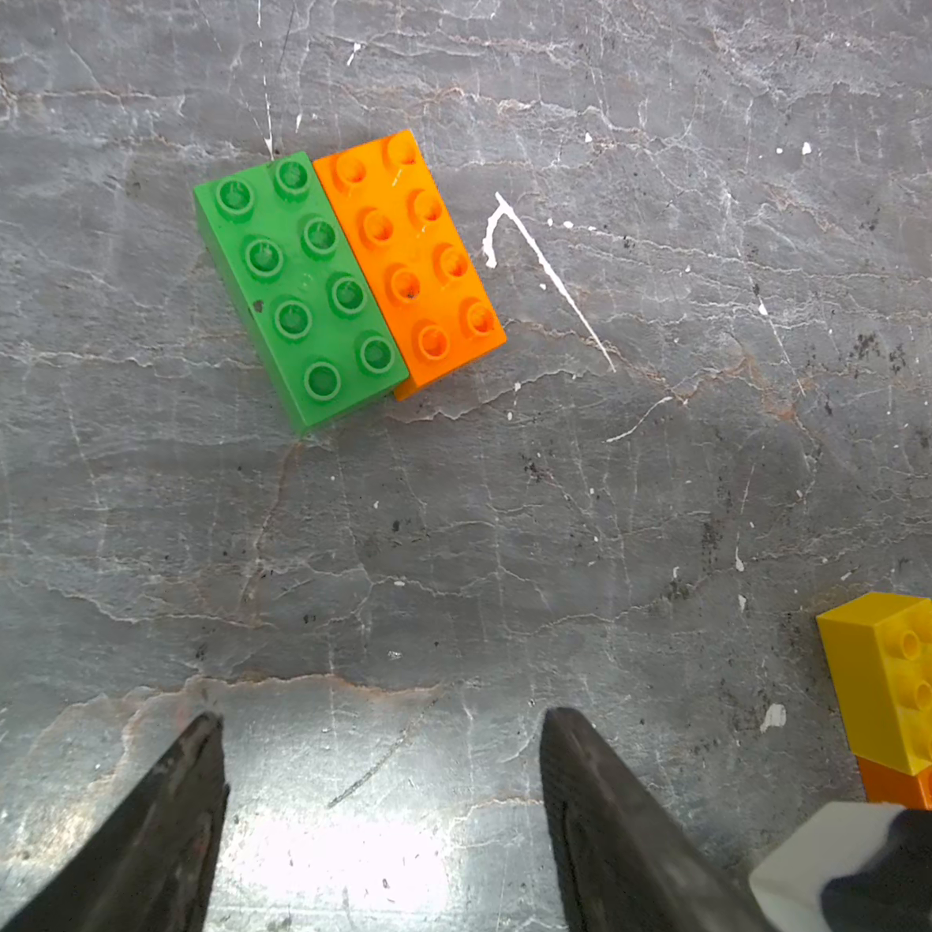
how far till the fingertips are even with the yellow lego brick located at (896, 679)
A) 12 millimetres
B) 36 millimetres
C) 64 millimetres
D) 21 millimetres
C)
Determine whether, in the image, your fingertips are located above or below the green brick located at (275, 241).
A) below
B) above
A)
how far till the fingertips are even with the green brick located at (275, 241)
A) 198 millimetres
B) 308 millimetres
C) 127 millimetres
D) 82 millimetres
D)
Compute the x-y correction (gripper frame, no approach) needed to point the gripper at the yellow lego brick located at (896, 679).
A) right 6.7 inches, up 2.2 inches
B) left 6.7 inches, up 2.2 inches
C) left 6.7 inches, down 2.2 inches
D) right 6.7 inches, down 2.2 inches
D)
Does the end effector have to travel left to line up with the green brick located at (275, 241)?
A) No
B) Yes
B)
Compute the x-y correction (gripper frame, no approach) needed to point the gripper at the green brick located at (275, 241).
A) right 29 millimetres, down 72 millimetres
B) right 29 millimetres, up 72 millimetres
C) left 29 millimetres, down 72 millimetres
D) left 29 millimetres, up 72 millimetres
D)
